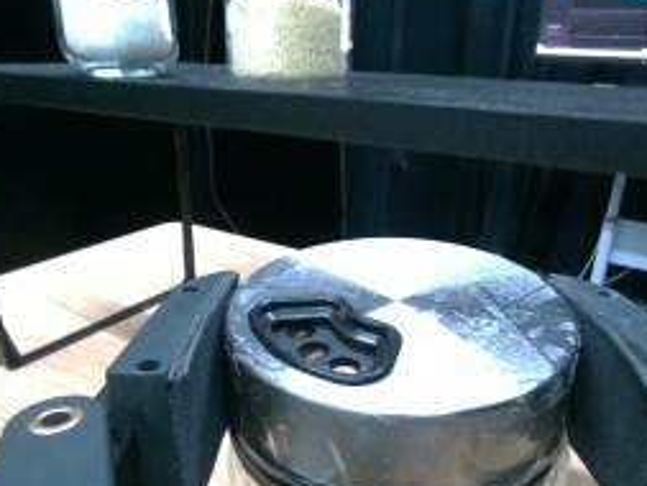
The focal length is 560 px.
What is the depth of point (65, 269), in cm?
60.5
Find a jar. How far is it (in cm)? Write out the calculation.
Pixel: (287, 1)
Edges: (226, 23), (349, 23)
Apparent size = 349 − 226 = 123 px
Physical size ≈ 5.4 cm
Distance from the camera = focal length × physical size / apparent size = 560 × 5.4 / 123 = 24.6 cm
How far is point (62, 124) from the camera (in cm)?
132.2
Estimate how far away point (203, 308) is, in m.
0.080
